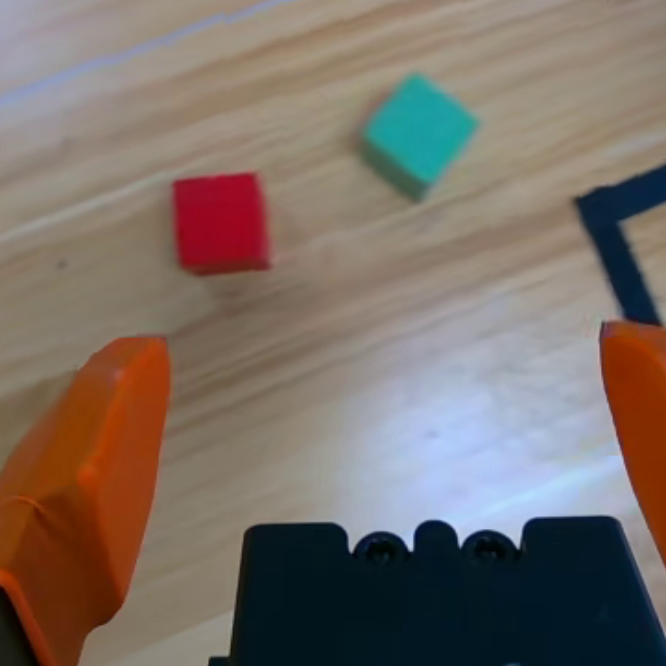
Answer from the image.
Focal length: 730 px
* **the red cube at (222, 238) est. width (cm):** 4
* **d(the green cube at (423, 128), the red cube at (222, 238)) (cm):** 11
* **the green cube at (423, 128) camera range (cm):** 34
